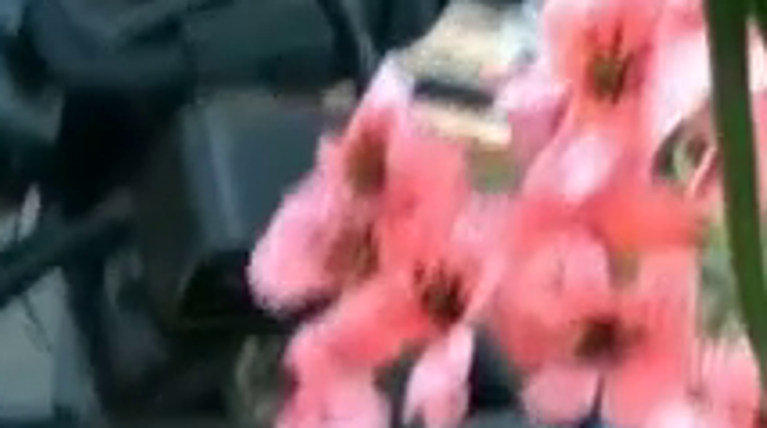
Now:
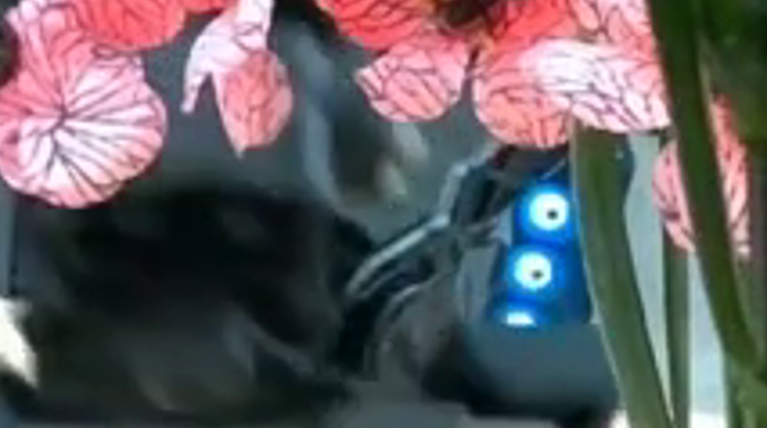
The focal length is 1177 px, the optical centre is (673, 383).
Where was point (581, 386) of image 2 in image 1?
out of view
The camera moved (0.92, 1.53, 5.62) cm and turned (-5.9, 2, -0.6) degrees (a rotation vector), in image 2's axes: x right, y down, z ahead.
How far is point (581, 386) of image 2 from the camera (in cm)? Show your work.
In image 1: out of view, so can't triangulate
Depth ≈ 26.5 cm
